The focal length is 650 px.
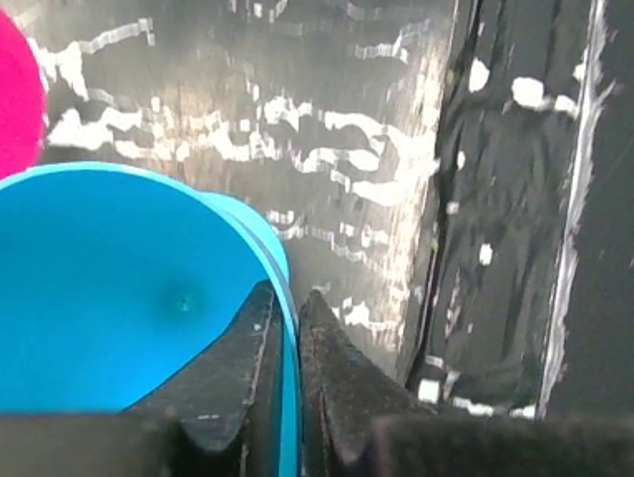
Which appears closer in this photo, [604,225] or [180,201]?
[180,201]

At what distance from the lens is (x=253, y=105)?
13.07 inches

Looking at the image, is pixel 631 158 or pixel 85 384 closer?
pixel 85 384

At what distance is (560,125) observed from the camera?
0.343 meters

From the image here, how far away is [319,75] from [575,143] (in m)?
0.139

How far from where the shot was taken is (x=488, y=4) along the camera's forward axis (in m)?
0.346

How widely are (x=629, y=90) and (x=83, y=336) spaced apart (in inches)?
12.20

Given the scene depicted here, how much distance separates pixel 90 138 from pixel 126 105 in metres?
0.025

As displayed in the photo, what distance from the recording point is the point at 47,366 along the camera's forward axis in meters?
0.150

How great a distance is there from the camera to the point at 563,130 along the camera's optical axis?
13.51 inches

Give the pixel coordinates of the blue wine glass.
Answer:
[82, 299]

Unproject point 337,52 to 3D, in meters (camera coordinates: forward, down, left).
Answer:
(0.338, -0.097, -0.011)

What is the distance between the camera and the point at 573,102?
34.5 centimetres

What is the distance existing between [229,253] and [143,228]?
2.1cm

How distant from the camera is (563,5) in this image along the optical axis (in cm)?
34.9

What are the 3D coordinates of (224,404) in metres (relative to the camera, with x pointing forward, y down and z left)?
(0.082, 0.021, 0.012)

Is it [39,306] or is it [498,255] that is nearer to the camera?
[39,306]

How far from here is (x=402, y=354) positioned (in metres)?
0.329
